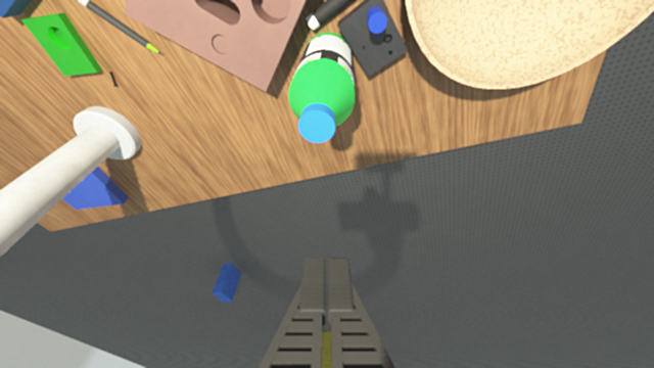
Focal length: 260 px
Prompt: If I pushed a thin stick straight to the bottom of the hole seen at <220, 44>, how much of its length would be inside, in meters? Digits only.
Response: 0.004

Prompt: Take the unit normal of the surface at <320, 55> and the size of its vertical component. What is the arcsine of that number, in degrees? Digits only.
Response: 0

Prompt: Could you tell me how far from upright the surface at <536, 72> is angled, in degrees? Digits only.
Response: 14

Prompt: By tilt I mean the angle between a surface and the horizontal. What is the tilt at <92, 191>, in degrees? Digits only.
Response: 0

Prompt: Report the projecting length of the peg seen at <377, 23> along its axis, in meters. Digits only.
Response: 0.035

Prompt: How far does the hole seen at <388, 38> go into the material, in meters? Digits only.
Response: 0.011

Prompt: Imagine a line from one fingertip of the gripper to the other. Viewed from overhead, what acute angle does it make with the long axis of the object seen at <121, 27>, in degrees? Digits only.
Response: 40

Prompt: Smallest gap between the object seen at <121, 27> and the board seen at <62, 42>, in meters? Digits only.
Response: 0.033

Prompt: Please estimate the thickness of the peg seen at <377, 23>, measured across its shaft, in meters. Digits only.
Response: 0.018

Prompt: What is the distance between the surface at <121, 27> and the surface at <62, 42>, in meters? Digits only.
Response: 0.097

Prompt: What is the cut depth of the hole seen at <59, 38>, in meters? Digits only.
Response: 0.010

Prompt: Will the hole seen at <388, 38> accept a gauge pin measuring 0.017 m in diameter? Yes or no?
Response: no

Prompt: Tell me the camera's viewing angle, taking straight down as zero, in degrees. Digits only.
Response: 42

